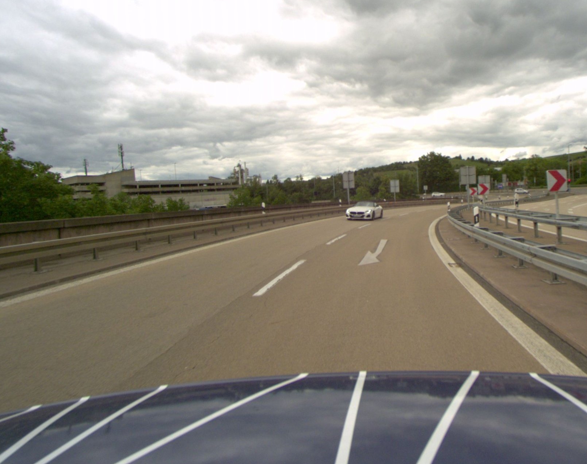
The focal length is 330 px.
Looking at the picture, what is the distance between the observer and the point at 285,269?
8.23 meters

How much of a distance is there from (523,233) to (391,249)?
13.7 ft

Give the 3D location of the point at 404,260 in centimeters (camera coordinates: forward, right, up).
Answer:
(843, 296, -77)

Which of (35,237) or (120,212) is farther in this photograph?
(120,212)

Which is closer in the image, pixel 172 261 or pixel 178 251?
pixel 172 261

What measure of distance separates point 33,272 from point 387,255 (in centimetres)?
789

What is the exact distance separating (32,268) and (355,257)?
753cm

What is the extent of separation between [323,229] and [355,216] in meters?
4.93

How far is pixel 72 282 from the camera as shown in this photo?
25.3 feet

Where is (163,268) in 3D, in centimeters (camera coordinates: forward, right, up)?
(902, -297, -85)

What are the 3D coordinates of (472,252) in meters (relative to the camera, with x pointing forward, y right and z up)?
(8.66, 5.11, -0.61)

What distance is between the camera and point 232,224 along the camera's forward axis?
14771mm

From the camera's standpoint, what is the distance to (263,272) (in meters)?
8.06

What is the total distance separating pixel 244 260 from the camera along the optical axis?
31.7 ft

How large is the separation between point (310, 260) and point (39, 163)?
17303 millimetres

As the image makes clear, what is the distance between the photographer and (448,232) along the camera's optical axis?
13.6 m

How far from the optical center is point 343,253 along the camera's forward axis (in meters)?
10.3

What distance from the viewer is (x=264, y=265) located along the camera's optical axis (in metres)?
8.89

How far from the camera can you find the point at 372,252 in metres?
10.3

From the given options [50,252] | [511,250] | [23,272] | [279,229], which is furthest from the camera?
[279,229]

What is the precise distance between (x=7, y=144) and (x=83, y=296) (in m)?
18.6

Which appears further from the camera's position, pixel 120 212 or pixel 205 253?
pixel 120 212

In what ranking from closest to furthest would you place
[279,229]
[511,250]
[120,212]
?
[511,250] → [279,229] → [120,212]
